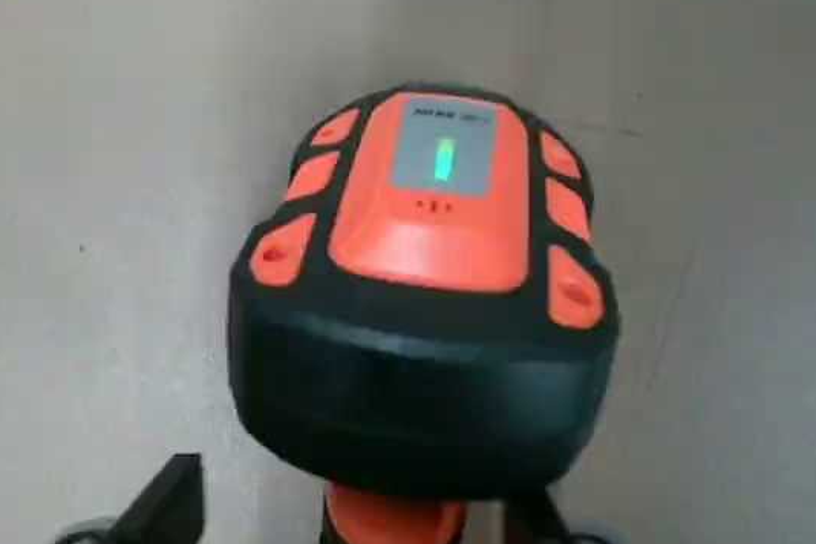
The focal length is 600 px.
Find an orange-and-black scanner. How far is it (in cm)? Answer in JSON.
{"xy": [424, 308], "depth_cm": 9.1}
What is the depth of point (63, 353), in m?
0.190
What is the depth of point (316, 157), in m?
0.129
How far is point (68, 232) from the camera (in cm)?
18.1
